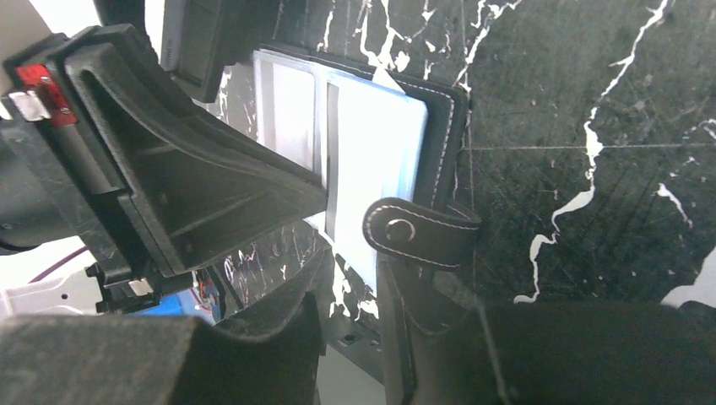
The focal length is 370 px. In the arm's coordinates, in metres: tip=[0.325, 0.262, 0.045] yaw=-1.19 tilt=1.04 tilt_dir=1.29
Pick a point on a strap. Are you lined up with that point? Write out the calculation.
Strap: at (425, 236)
Spot straight below the gripper: (408, 235)
Error right in the image ≈ 0.035 m
Error up in the image ≈ 0.018 m
Image right, in the arm's axes = (cos(yaw), sin(yaw)) = (cos(-1.19), sin(-1.19)) = (0.372, -0.928)
Image up, in the arm's axes = (-sin(yaw), cos(yaw)) = (0.928, 0.372)
Move = error right × image right + error up × image up = 0.035 × (0.372, -0.928) + 0.018 × (0.928, 0.372) = (0.030, -0.026) m
Target = tip + move = (0.325, 0.262) + (0.030, -0.026) = (0.355, 0.236) m
Distance to move = √(0.030² + (-0.026)²) = 0.040 m
Lined up (within 0.02 m)? 0.040 ≥ 0.02, so no
